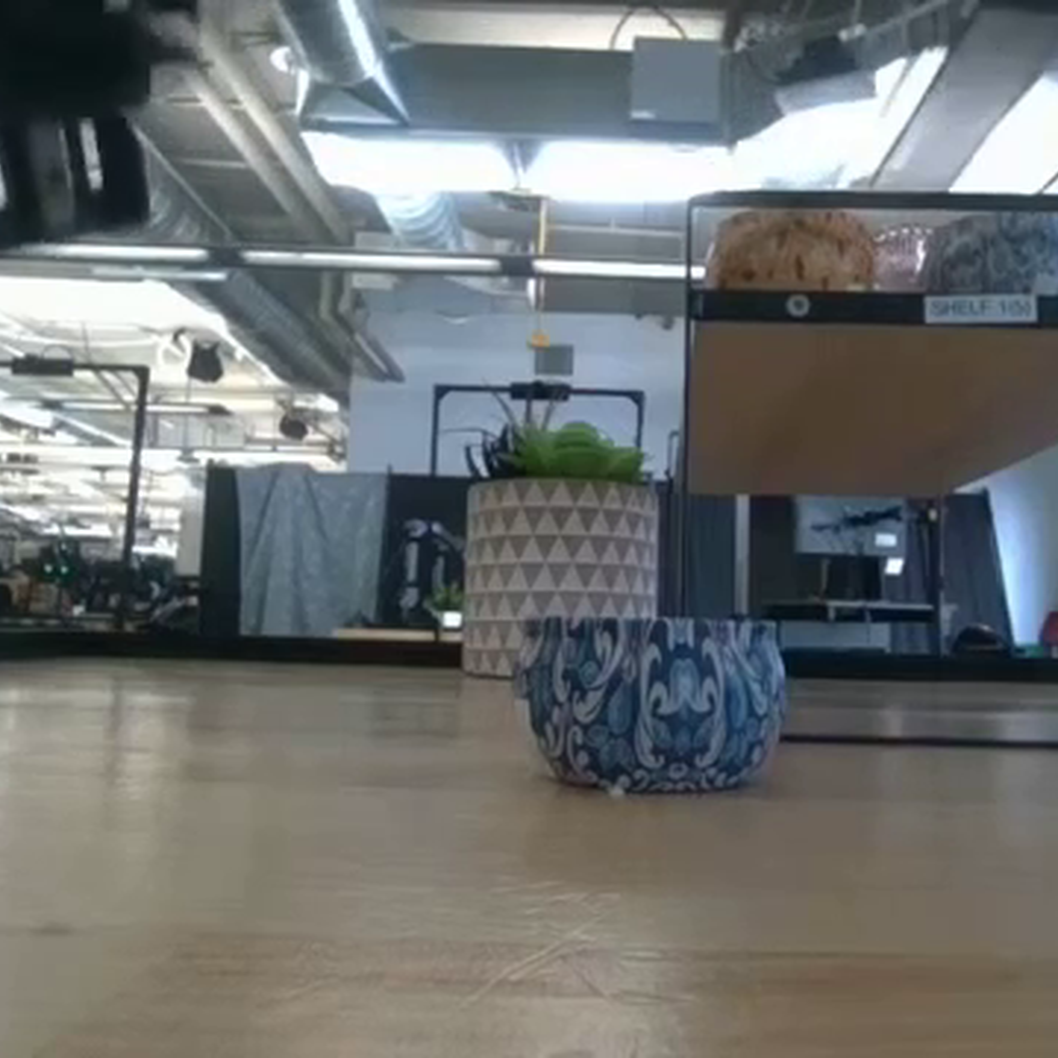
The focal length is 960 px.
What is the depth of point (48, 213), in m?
0.295
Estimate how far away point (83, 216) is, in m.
0.298
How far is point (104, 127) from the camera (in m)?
0.305
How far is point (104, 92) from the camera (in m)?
0.275
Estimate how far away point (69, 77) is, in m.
0.266
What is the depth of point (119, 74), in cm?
27.5
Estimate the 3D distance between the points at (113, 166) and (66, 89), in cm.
4.9
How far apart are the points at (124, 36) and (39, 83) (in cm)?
6.0
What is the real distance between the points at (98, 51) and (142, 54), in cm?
1.3
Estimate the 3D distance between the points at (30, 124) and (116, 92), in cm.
2.7
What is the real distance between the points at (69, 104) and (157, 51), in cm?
7.2
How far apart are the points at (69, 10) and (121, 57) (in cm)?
3.5
